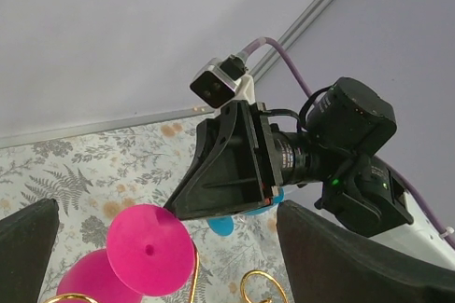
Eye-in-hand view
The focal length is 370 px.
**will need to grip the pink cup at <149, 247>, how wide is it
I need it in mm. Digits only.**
73

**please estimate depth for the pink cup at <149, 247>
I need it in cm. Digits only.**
28.9

